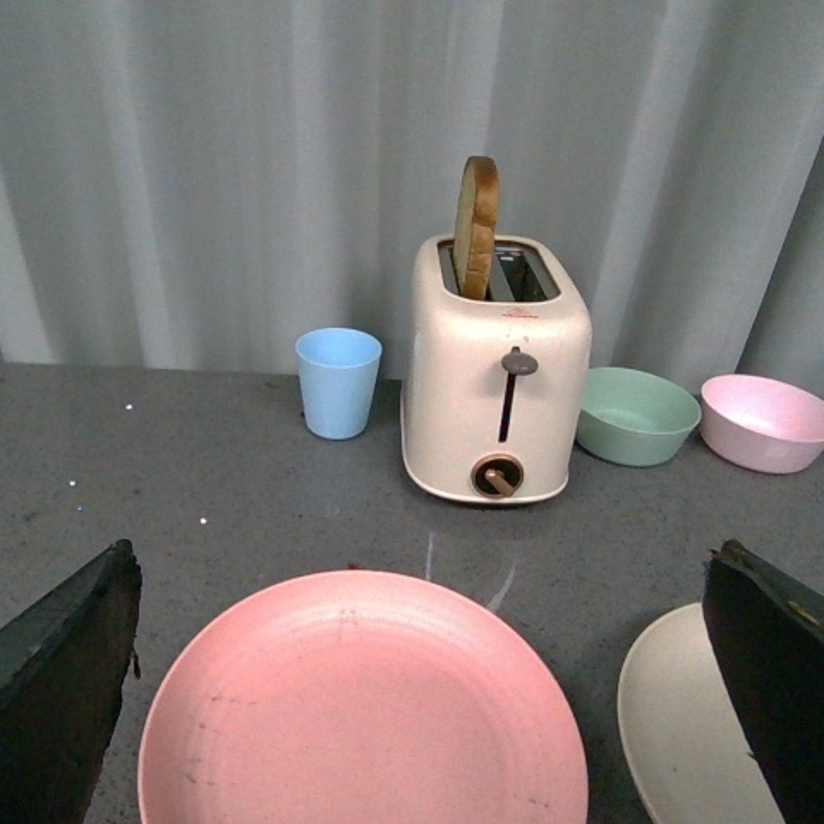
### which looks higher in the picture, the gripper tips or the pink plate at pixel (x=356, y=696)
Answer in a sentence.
In the picture, the gripper tips appear higher than the pink plate at pixel (x=356, y=696).

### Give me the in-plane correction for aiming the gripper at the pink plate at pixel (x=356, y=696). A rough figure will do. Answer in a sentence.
The in-plane displacement between the gripper axis and the pink plate at pixel (x=356, y=696) amounts to 0.01 m to the left and 0.28 m down.

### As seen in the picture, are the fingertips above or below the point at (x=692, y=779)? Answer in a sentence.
The fingertips appear above the point at (x=692, y=779) in the picture.

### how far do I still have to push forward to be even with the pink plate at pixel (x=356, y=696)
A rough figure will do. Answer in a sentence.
The gripper's remaining advance to be level with the pink plate at pixel (x=356, y=696) is 0.20 m.

